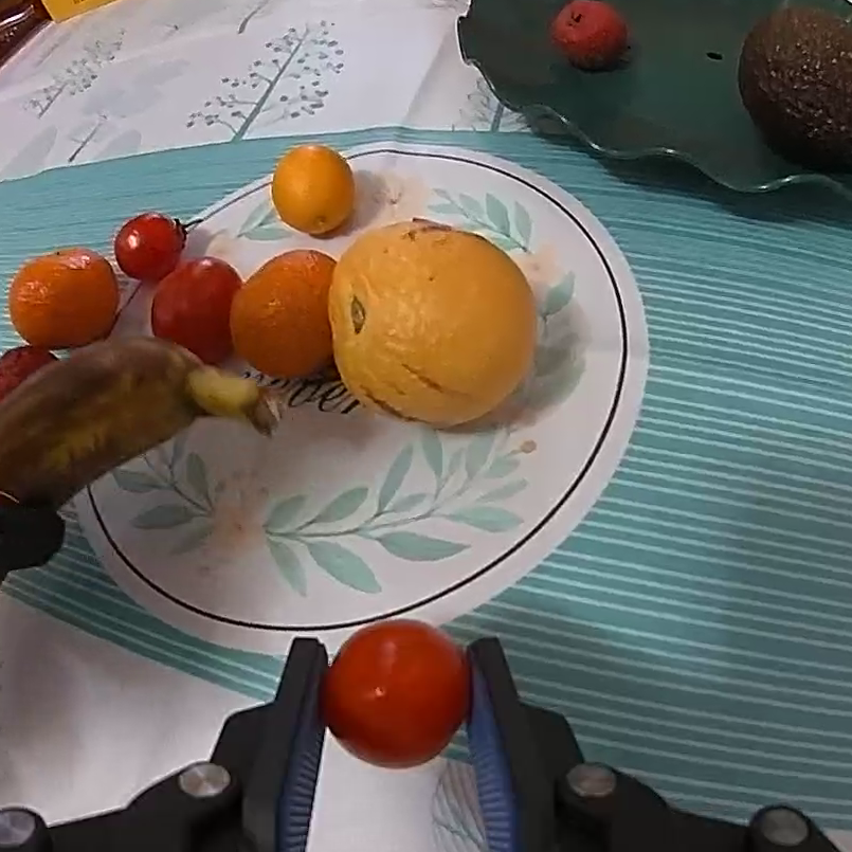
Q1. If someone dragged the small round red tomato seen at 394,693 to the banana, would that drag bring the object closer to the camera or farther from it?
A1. farther

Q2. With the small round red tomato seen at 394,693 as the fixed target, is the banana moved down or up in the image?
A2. down

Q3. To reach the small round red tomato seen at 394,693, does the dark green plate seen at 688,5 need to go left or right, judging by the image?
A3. left

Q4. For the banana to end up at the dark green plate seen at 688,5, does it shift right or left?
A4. right

